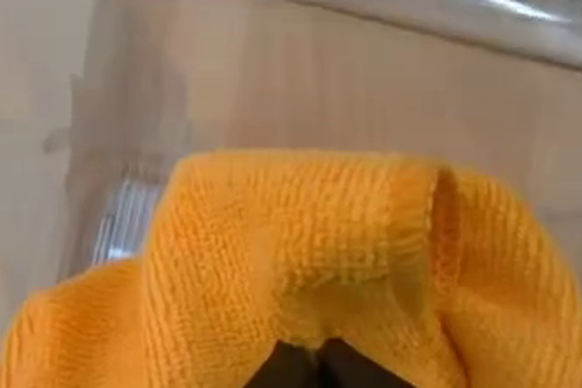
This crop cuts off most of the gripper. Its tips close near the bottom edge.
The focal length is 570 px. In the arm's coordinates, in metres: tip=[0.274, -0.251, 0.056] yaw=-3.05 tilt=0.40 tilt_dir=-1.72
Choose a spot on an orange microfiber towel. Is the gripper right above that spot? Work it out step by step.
Orange microfiber towel: pixel (287, 284)
Going straight down, the gripper lands at: (266, 339)
Gap right in the image ≈ -0.006 m (measured in the arm's xy plane; from this camera angle, the point appears right of the landing spot)
Gap up in the image ≈ 0.017 m
Image right, in the arm's axes = (cos(yaw), sin(yaw)) = (cos(-3.05), sin(-3.05)) = (-0.996, -0.091)
Image up, in the arm's axes = (-sin(yaw), cos(yaw)) = (0.091, -0.996)
Move = gap right × image right + gap up × image up = -0.006 × (-0.996, -0.091) + 0.017 × (0.091, -0.996) = (0.008, -0.016) m
New position = tip + move = (0.274, -0.251) + (0.008, -0.016) = (0.282, -0.267) m
Length of the move = √(0.008² + (-0.016)²) = 0.018 m
Lined up (within 0.02 m)? 0.018 < 0.02, so yes
